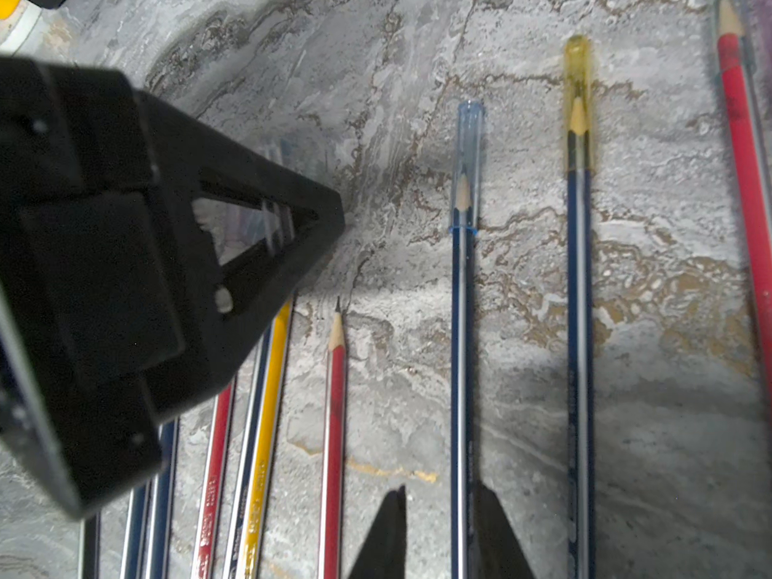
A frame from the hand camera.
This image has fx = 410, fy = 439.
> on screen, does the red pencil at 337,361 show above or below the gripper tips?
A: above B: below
A: above
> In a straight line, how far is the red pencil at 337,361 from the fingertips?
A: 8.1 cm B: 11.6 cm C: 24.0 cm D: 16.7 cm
A: 8.1 cm
